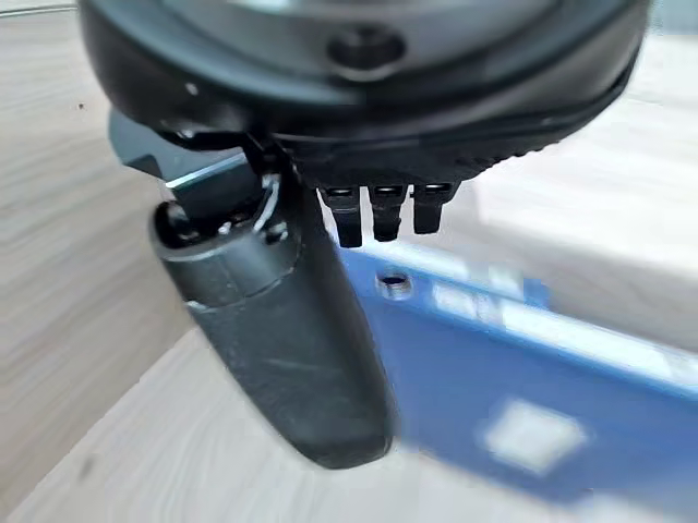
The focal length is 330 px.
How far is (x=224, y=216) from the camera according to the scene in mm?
62

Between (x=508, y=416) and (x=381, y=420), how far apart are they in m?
0.191

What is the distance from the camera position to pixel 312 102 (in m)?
0.047

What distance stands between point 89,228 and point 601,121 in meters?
0.411

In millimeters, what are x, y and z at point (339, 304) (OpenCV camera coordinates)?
(-2, 7, 77)

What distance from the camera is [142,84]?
4.6 cm

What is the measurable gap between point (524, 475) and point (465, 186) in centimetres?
24.8

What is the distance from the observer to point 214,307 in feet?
0.215

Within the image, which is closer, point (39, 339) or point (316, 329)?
point (316, 329)

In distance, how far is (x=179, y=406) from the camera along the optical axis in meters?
0.382

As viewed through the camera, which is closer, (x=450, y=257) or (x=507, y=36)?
(x=507, y=36)

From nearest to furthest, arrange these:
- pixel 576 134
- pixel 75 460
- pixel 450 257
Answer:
pixel 576 134 < pixel 450 257 < pixel 75 460

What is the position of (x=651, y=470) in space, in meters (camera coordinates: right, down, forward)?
(0.205, 0.132, 0.219)

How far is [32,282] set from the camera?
0.962 ft

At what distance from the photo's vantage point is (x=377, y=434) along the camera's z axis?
3.84 inches

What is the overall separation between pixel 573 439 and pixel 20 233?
1.494 ft

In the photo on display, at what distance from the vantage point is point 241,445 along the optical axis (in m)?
0.345

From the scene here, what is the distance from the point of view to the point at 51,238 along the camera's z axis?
296mm

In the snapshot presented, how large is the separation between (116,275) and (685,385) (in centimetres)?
47.6

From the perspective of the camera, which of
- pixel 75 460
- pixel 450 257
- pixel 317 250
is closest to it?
pixel 317 250

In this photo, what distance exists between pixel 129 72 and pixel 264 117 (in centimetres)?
1.8

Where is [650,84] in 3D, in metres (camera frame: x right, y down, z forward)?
(0.148, -0.092, 0.159)

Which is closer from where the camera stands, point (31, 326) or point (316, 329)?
point (316, 329)
